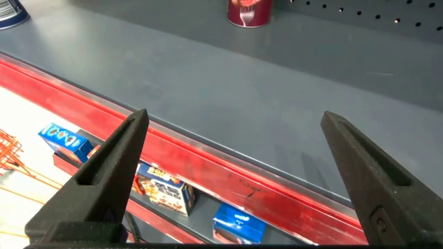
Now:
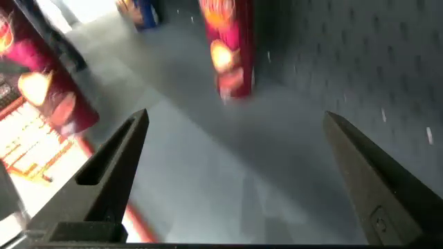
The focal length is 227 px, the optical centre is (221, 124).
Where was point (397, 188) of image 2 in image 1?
on the gripper
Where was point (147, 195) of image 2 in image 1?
[170, 127]
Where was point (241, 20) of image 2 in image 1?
out of view
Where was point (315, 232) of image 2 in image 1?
[395, 107]
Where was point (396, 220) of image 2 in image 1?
on the gripper
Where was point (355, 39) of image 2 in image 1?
out of view
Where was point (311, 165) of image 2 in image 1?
[348, 55]
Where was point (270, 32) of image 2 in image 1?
out of view
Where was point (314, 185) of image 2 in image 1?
[363, 70]
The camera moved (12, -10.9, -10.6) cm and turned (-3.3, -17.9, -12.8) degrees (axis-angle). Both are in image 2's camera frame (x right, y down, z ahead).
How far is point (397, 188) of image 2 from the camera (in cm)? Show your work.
In image 1: it moves with the camera, so can't triangulate
Depth ≈ 7.4 cm
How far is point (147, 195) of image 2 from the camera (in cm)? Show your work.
In image 1: (170, 127)
Lens distortion: small
With the camera's turn undone = (170, 127) rotated by (3.3, 17.9, 12.8) degrees = (243, 111)
Parallax in x = 243 − 147 = 96 px
Pixels from centre = 243 − 221 = 22 px
Depth = (focal length × move right − pixels from centre × move ahead) / parallax = (227 × 12 − 22 × (-10.6)) / 96 = (2724 − (-233.2)) / 96 = 2957.2 / 96 = 30.8 cm
